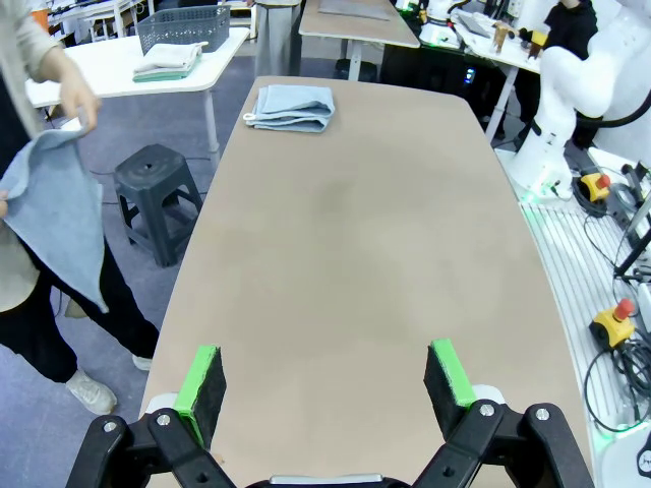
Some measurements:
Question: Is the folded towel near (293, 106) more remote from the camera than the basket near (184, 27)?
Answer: no

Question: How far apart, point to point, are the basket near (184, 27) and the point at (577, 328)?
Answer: 1.408 meters

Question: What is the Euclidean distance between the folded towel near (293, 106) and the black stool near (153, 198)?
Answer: 0.816 meters

